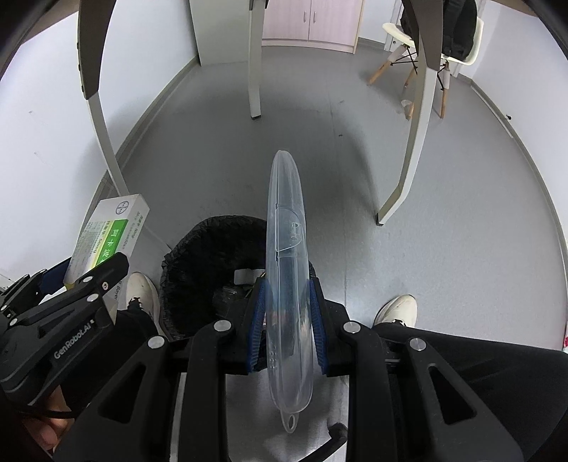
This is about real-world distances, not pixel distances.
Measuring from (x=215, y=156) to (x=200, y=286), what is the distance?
52.9 cm

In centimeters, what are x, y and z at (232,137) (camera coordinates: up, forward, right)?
(37.6, 80.3, -23.0)

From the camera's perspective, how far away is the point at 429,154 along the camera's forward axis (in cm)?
81.9

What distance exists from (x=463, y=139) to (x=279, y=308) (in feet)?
4.783

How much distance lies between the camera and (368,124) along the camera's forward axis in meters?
0.872

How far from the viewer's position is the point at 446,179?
762mm

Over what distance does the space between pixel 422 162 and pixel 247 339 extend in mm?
990

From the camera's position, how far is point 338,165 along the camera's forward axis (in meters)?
0.752

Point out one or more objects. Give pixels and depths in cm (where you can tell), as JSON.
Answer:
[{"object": "bin", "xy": [209, 263], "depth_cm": 43.2}, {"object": "box", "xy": [109, 231], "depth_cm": 13.1}, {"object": "long clear plastic case", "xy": [287, 256]}]

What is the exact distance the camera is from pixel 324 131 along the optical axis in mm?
831

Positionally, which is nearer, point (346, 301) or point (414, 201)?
point (346, 301)

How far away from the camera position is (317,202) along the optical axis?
68.3 cm

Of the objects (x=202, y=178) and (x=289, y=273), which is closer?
(x=289, y=273)

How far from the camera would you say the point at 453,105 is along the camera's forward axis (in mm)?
1116

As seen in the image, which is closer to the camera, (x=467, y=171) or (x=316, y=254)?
(x=316, y=254)

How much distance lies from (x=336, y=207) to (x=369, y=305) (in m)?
0.316

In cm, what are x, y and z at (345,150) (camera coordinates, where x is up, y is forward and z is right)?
(31.4, 78.8, 21.7)

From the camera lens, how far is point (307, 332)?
4.32 inches
